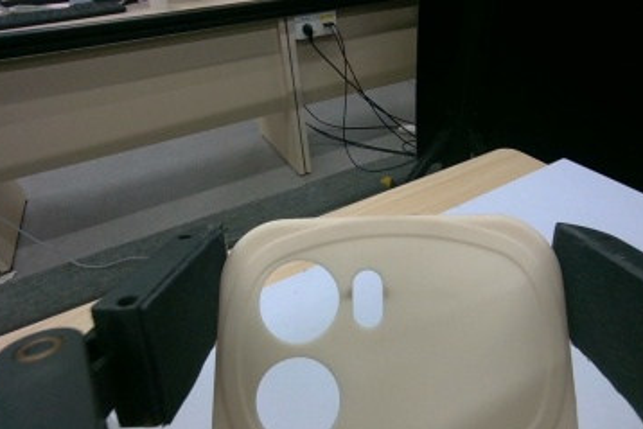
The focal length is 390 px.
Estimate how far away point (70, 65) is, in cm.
121.8
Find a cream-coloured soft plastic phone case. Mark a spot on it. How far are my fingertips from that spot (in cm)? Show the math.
Where the fingertips would meet: pixel (388, 241), depth ≈ 11.4 cm
Cream-coloured soft plastic phone case: pixel (457, 365), depth ≈ 8.3 cm
Forward = object depth − fingertip depth = 8.3 − 11.4 = -3.1 cm
Right of the fingertips ≈ 1.2 cm
Down from the fingertips ≈ 2.4 cm
Distance = √(forward² + right² + down²) = √((-3.1)² + 1.2² + 2.4²) = 4.1 cm
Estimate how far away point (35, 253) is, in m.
1.485
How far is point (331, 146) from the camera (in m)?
2.037
